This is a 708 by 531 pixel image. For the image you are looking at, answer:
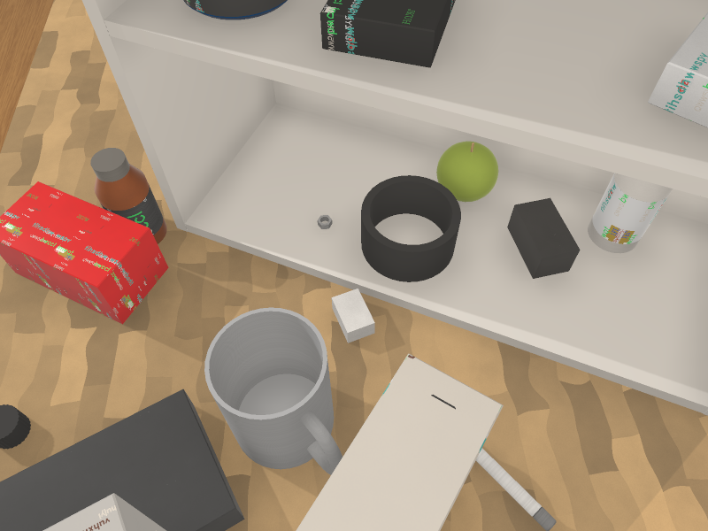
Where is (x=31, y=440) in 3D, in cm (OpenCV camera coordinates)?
(-26.5, 14.4, 47.8)

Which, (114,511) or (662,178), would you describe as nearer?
(114,511)

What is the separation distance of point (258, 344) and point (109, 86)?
469 mm

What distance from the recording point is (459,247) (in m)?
0.570

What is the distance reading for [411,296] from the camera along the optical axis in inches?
21.19

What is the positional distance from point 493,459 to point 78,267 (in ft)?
1.244

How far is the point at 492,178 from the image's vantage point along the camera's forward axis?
56.9 cm

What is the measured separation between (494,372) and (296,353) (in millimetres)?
175

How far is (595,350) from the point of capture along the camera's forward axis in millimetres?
505

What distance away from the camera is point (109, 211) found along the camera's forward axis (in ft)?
1.751

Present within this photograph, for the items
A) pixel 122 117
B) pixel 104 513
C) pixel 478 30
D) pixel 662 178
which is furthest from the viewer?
pixel 122 117

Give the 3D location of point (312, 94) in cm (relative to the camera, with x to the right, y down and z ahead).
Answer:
(-4.7, -19.5, 66.2)

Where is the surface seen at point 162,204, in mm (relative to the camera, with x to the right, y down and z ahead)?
(-205, -65, 623)

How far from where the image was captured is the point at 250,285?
56.3cm

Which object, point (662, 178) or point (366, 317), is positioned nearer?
point (662, 178)

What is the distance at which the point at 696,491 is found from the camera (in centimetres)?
44.9

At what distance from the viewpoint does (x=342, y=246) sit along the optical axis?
1.878 ft

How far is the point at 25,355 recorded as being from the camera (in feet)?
1.715

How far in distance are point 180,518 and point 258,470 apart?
73mm

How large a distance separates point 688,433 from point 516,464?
0.146m

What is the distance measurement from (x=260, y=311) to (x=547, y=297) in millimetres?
272

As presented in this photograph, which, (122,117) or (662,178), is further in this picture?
(122,117)

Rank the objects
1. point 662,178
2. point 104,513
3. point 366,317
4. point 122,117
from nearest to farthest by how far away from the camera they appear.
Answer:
point 104,513 → point 662,178 → point 366,317 → point 122,117
